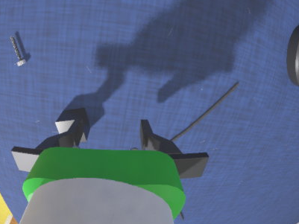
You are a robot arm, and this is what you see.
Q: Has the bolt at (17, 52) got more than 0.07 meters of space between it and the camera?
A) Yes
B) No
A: A) Yes
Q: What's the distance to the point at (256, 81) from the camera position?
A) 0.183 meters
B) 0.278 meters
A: A) 0.183 meters
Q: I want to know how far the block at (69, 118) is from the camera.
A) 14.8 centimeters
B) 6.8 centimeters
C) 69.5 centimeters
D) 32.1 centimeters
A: A) 14.8 centimeters
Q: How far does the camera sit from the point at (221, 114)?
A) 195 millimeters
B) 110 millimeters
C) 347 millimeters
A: A) 195 millimeters
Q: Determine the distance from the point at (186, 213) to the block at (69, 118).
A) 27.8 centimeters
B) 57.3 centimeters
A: A) 27.8 centimeters
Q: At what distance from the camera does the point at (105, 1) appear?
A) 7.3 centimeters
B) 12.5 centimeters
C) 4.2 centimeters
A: B) 12.5 centimeters
